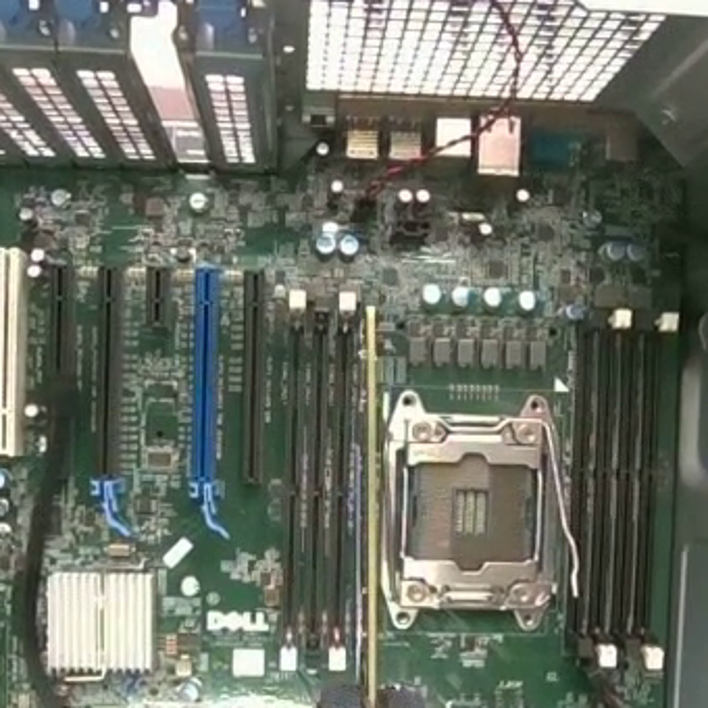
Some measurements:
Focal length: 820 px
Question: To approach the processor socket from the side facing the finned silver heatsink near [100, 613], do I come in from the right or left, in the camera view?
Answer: left

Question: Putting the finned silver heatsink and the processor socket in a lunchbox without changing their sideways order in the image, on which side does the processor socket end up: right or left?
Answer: right

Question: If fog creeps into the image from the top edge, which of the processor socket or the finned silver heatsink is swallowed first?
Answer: the processor socket

